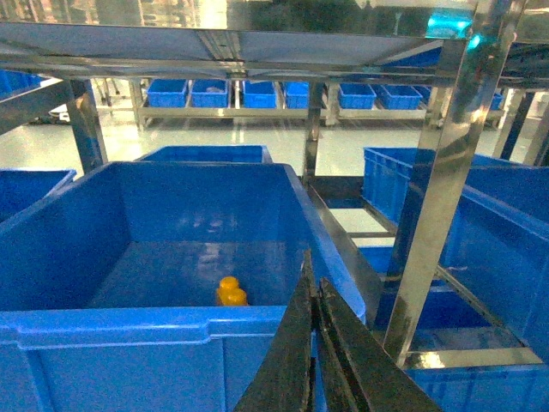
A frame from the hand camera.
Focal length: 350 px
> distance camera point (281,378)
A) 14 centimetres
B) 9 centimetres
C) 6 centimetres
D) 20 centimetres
C
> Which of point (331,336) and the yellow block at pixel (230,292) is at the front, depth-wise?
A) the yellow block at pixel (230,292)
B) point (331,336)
B
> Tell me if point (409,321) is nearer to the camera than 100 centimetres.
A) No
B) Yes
B
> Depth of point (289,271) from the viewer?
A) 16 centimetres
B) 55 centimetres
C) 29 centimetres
B
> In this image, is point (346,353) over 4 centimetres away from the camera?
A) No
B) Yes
B
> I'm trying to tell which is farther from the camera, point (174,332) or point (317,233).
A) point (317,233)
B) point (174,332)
A
